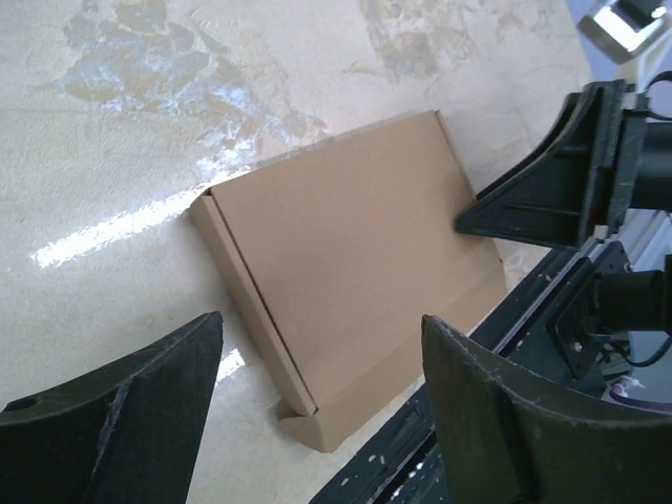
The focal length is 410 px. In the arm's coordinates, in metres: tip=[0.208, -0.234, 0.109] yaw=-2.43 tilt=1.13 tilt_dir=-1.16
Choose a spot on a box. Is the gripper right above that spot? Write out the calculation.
Box: at (334, 246)
Spot straight below the gripper: (230, 328)
Offset right in the image ≈ 0.050 m
Offset up in the image ≈ 0.048 m
Image right, in the arm's axes = (cos(yaw), sin(yaw)) = (cos(-2.43), sin(-2.43)) = (-0.757, -0.653)
Image up, in the arm's axes = (-sin(yaw), cos(yaw)) = (0.653, -0.757)
Move = offset right * image right + offset up * image up = 0.050 * (-0.757, -0.653) + 0.048 * (0.653, -0.757) = (-0.007, -0.069) m
New position = tip + move = (0.208, -0.234) + (-0.007, -0.069) = (0.201, -0.303) m
Distance to move = sqrt((-0.007)^2 + (-0.069)^2) = 0.069 m
Lined up (within 0.02 m)? 0.069 >= 0.02, so no
